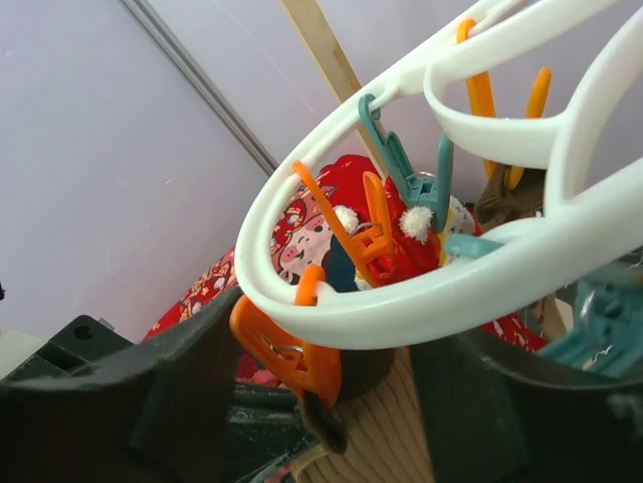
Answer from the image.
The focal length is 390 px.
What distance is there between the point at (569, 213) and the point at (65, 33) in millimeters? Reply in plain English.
The point at (65, 33) lies at a distance from the point at (569, 213) of about 817 mm.
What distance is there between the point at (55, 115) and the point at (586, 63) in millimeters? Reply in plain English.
The point at (586, 63) lies at a distance from the point at (55, 115) of about 763 mm.
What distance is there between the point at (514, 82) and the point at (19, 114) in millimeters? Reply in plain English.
The point at (19, 114) lies at a distance from the point at (514, 82) of about 726 mm.
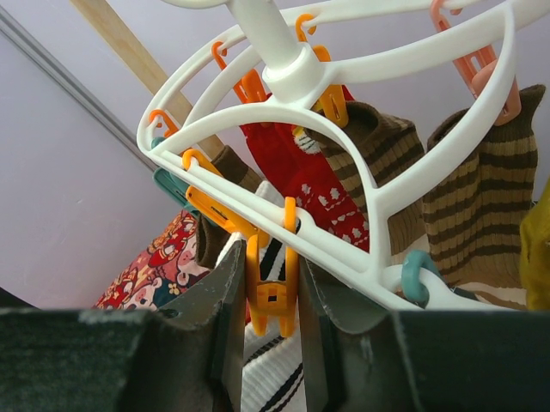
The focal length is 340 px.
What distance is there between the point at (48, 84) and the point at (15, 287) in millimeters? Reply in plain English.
The point at (15, 287) lies at a distance from the point at (48, 84) of about 439 mm.
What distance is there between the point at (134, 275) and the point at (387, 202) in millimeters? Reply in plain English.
The point at (387, 202) lies at a distance from the point at (134, 275) of about 652 mm.
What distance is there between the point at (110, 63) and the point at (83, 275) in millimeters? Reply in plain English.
The point at (83, 275) lies at a distance from the point at (110, 63) of about 484 mm.
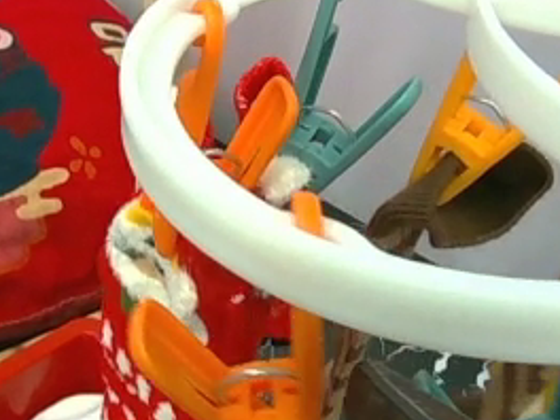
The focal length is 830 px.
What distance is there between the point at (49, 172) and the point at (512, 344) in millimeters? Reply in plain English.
The point at (512, 344) lies at a distance from the point at (49, 172) of about 495 mm.
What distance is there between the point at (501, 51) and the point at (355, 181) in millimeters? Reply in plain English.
The point at (355, 181) lies at a distance from the point at (501, 51) of about 565 mm.
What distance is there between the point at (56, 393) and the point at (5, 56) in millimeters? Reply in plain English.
The point at (5, 56) lies at a distance from the point at (56, 393) of about 248 mm.
